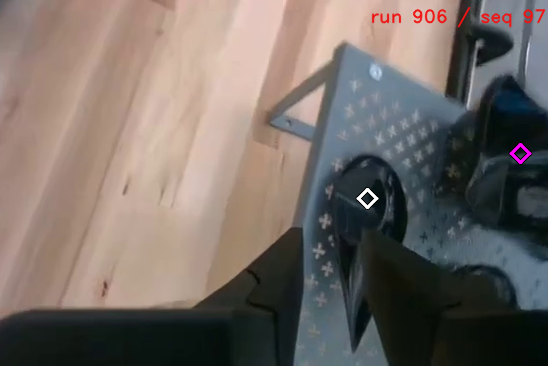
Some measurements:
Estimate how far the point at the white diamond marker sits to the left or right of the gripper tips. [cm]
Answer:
2.5 right
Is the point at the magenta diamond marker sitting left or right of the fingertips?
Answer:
right
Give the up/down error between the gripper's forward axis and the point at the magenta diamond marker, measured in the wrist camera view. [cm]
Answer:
0.7 up
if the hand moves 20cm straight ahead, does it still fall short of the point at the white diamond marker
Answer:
no
